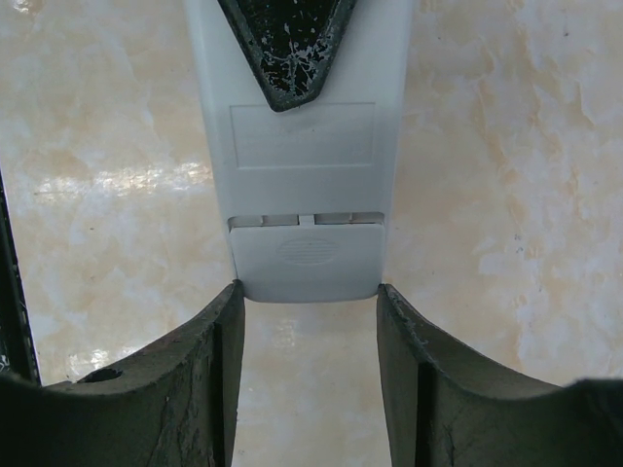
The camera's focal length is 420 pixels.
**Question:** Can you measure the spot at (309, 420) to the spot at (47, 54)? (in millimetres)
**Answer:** 227 mm

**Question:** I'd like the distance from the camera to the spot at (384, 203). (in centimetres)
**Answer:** 13.3 cm

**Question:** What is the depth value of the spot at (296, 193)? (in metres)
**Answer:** 0.128 m

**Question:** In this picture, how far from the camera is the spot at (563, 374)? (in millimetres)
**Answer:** 251 mm

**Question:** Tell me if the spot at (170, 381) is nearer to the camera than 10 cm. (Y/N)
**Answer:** Y

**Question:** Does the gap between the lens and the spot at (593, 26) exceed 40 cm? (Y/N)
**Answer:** N

